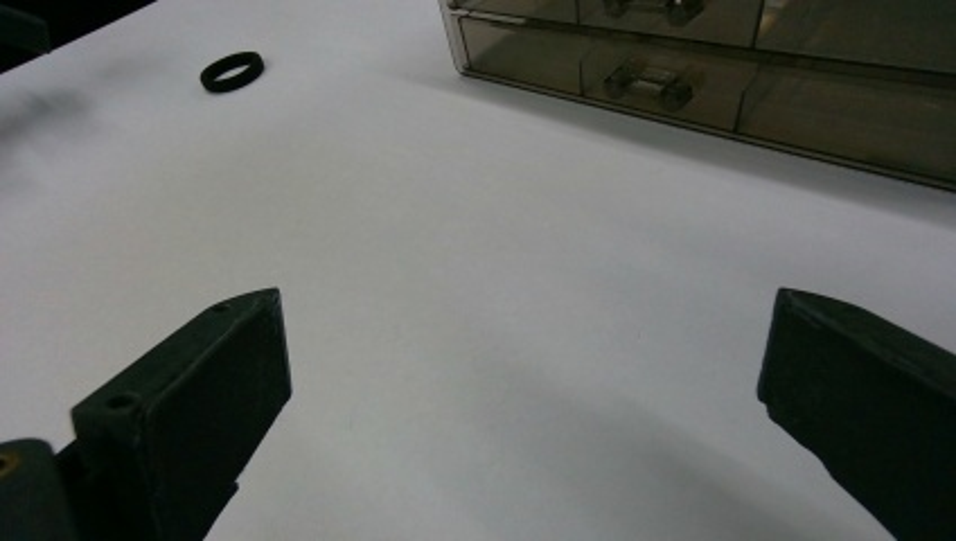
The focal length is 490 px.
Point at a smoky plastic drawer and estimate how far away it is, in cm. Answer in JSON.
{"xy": [871, 120], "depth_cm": 16.2}
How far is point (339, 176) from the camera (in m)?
0.240
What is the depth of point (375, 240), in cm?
20.4
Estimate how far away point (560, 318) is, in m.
0.161
